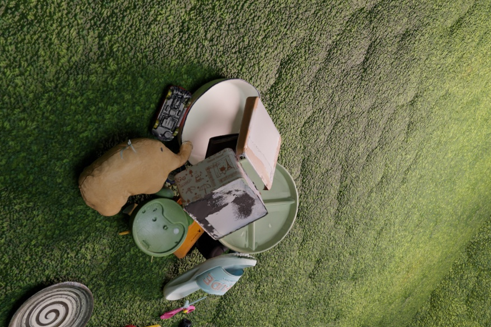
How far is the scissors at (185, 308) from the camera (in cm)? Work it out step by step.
Edges: (160, 318), (206, 296)
Actual size across the view ≈ 12.7 cm
Size in the image = √((206 - 160)² + (318 - 296)²) = 51 px
Focal length ≈ 510 px
Depth = focal length · actual size / size in the image = 510 · 12.7 / 51 = 127.0 cm
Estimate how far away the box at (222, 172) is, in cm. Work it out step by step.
Edges: (277, 130), (194, 220)
Actual size across the view ≈ 24.2 cm
Size in the image = √((277 - 194)² + (220 - 130)²) = 122 px
Depth = focal length · actual size / size in the image = 510 · 24.2 / 122 = 101.2 cm
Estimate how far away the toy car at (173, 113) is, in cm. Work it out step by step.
Edges: (182, 87), (161, 140)
Actual size across the view ≈ 10.7 cm
Size in the image = √((182 - 161)² + (140 - 87)²) = 57 px
Depth = focal length · actual size / size in the image = 510 · 10.7 / 57 = 95.7 cm
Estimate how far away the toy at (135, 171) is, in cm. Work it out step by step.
Edges: (83, 200), (191, 142)
Actual size across the view ≈ 22.3 cm
Size in the image = √((191 - 83)² + (200 - 142)²) = 123 px
Depth = focal length · actual size / size in the image = 510 · 22.3 / 123 = 92.5 cm
